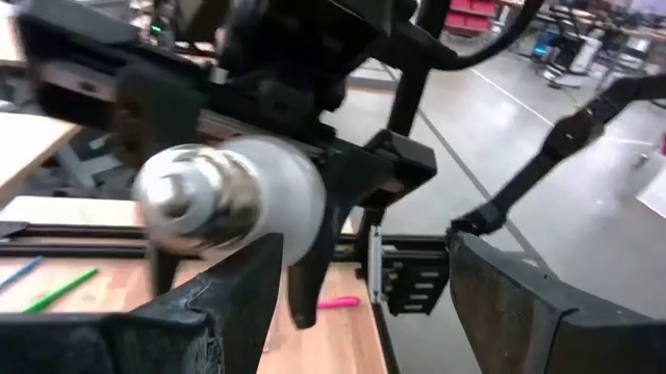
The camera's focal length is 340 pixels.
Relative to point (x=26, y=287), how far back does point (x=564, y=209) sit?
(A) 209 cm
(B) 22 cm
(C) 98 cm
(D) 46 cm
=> A
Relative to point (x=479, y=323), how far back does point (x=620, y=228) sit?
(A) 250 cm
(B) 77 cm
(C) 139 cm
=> A
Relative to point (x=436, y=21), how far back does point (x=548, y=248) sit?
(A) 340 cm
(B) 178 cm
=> B
